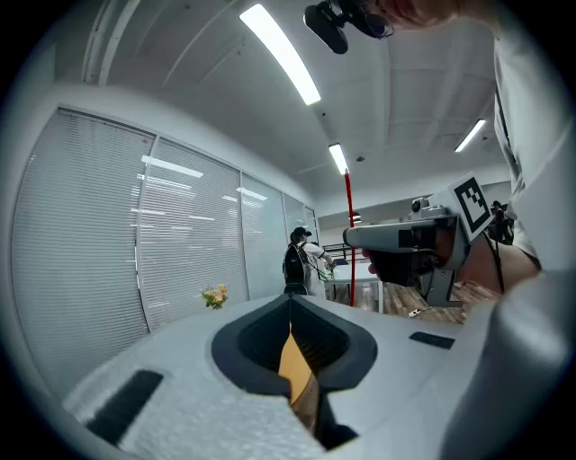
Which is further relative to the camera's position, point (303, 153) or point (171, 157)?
point (303, 153)

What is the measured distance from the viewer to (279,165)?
8.850ft

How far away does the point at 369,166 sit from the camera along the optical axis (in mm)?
3593

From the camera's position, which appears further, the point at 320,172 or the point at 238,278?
the point at 320,172

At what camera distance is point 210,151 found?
1.311 metres

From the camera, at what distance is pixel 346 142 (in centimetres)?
278.0

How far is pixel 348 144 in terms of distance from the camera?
2.836 metres

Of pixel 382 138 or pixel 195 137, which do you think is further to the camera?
pixel 382 138

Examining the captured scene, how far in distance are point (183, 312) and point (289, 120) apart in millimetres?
3120

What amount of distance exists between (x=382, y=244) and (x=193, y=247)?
4.430 ft

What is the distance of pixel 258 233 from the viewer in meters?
1.860

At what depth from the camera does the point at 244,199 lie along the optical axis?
171.6cm

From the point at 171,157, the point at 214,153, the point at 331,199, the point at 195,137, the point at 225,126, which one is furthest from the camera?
the point at 331,199

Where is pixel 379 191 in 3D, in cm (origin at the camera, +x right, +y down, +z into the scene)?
(270.3, -110.9, 352.9)

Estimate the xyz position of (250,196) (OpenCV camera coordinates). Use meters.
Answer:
(-0.527, -0.459, 1.833)

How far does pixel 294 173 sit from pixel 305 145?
2.445 ft

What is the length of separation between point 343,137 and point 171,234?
11.556 feet

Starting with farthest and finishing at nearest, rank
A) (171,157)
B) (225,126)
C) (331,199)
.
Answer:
(331,199), (225,126), (171,157)

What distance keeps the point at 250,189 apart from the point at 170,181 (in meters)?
1.059

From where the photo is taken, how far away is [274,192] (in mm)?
2403

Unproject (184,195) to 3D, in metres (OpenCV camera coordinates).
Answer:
(-0.950, -0.310, 1.056)

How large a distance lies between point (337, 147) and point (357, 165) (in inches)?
83.12

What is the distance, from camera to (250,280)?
5.138ft
